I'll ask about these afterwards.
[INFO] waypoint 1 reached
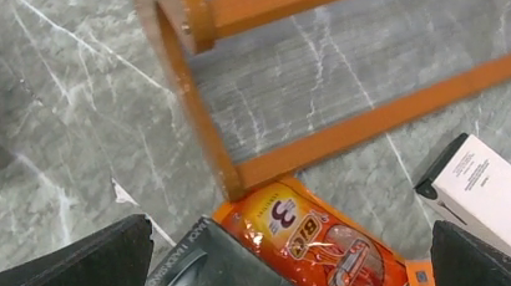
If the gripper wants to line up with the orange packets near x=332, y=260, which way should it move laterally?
right

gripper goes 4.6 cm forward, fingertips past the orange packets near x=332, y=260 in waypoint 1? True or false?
false

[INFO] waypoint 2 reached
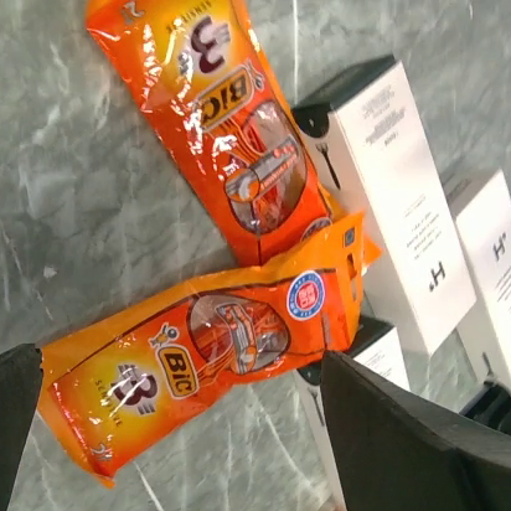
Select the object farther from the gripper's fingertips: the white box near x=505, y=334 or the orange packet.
the white box

